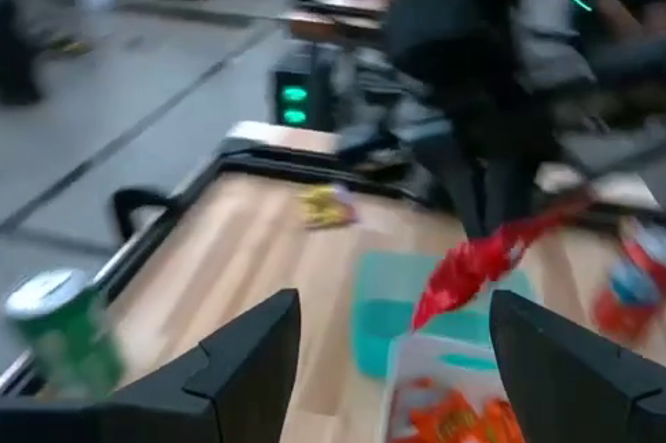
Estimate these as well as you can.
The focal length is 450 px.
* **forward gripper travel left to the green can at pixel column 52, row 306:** 7.8 in
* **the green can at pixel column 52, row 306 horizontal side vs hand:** left
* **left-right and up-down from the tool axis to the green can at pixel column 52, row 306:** left: 9.6 in, then down: 4.3 in
